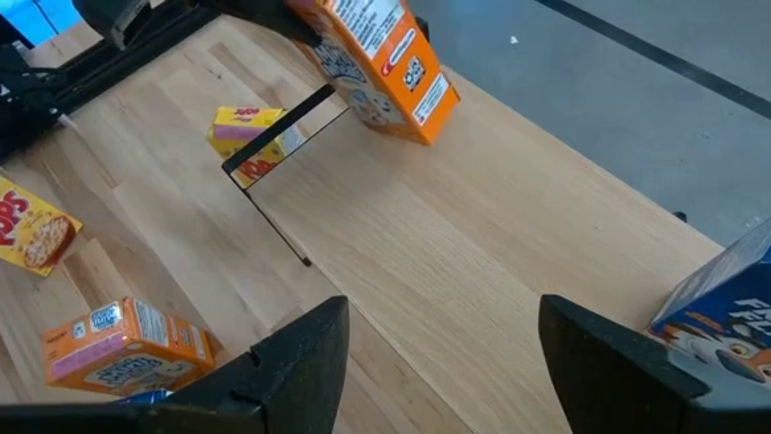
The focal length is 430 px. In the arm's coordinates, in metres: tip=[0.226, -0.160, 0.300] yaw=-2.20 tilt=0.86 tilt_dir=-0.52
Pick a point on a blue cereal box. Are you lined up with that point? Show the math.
Blue cereal box: pixel (758, 311)
Where the gripper would land if it went straight down: (461, 402)
Gap right in the image ≈ 0.120 m
Gap up in the image ≈ 0.019 m
Image right, in the arm's axes = (cos(yaw), sin(yaw)) = (cos(-2.20), sin(-2.20)) = (-0.589, -0.808)
Image up, in the arm's axes = (-sin(yaw), cos(yaw)) = (0.808, -0.589)
Move = gap right × image right + gap up × image up = 0.120 × (-0.589, -0.808) + 0.019 × (0.808, -0.589) = (-0.055, -0.108) m
Goal = tip + move = (0.226, -0.160) + (-0.055, -0.108) = (0.171, -0.268) m
Distance to move = √((-0.055)² + (-0.108)²) = 0.121 m
Lined up (within 0.02 m)? 0.121 ≥ 0.02, so no
